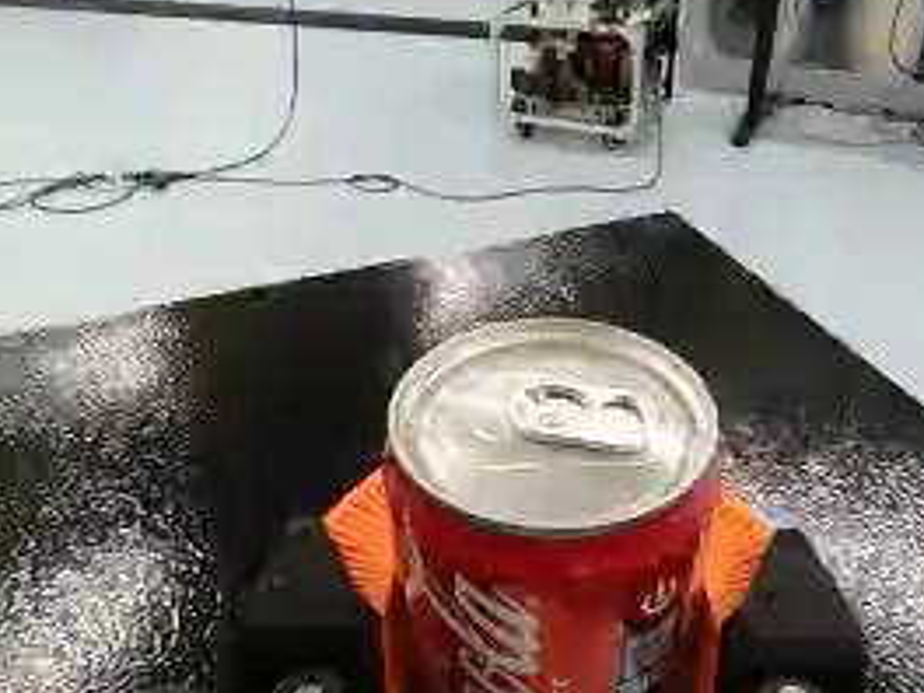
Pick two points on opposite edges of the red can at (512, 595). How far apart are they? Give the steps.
Physical size ≈ 4.8 cm
Edge pixels: (404, 595), (684, 595)
Size in pixels = 684 - 404 = 280 px
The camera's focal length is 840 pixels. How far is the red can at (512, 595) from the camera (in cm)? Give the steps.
Depth = focal length * physical size / size in pixels = 840 * 4.8 / 280 = 14.4 cm
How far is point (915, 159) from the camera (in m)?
2.868
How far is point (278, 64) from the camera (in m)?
3.514
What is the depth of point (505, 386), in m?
0.150
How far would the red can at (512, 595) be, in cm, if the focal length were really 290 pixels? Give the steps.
Depth = focal length * physical size / size in pixels = 290 * 4.8 / 280 = 5.0 cm
